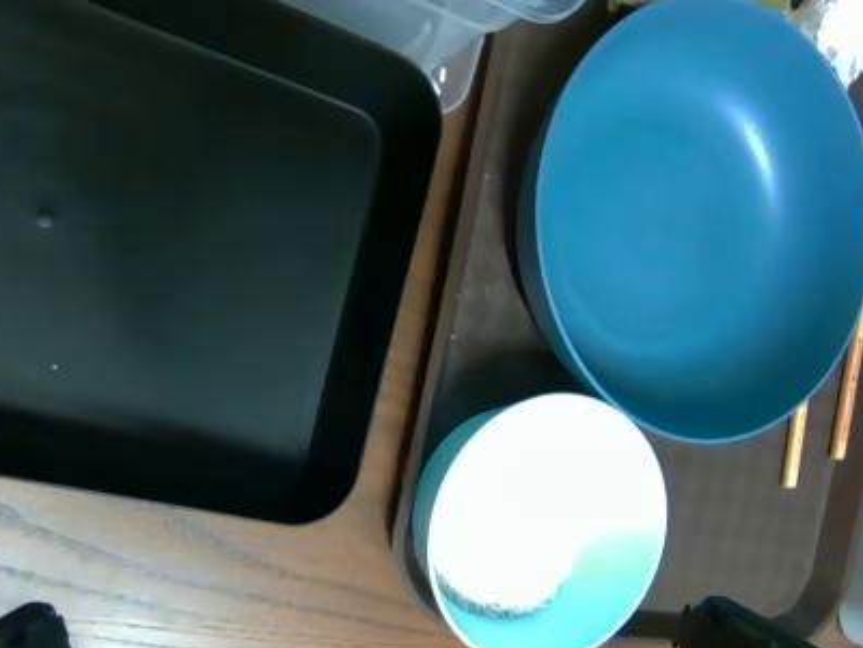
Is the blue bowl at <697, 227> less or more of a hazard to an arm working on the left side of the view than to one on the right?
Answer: less
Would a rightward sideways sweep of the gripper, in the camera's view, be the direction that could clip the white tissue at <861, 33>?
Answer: yes
